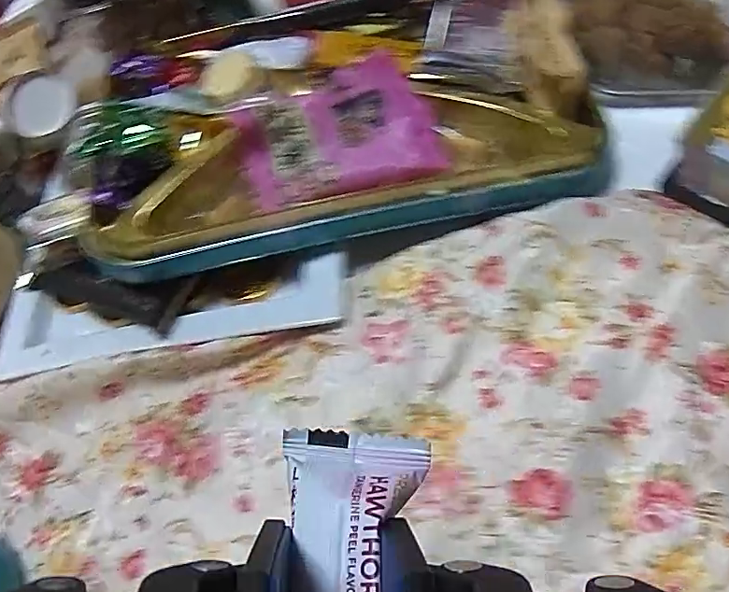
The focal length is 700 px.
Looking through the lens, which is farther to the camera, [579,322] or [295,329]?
[295,329]

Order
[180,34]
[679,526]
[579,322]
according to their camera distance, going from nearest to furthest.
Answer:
[679,526]
[579,322]
[180,34]

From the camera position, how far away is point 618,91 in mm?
420

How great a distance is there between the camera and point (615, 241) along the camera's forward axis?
351mm

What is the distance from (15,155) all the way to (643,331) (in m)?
0.442

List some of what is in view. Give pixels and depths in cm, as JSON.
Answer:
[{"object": "crowded snack tray", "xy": [368, 219], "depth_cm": 36.5}, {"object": "white hawthorn strip packet", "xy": [352, 546], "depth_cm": 12.1}]

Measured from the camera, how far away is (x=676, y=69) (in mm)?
398

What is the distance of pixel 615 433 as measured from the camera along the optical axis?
30.1 cm

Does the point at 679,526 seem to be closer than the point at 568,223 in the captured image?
Yes

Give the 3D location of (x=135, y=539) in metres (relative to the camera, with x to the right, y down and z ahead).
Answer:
(-0.117, 0.123, 0.327)

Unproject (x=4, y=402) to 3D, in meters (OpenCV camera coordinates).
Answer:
(-0.212, 0.059, 0.369)

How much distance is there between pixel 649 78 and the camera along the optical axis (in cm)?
40.8

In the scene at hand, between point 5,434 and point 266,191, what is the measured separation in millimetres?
214

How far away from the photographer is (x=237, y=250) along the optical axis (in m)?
0.367

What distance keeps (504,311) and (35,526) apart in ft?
0.926

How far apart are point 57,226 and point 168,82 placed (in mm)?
115

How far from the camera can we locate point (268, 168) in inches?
14.96

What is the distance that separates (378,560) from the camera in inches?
4.69
